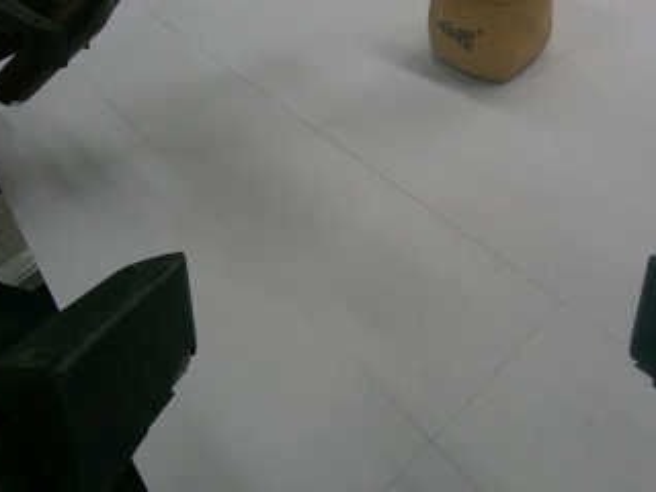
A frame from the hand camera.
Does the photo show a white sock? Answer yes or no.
No.
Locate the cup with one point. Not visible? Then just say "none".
(490, 35)
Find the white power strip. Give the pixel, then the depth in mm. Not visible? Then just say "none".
none
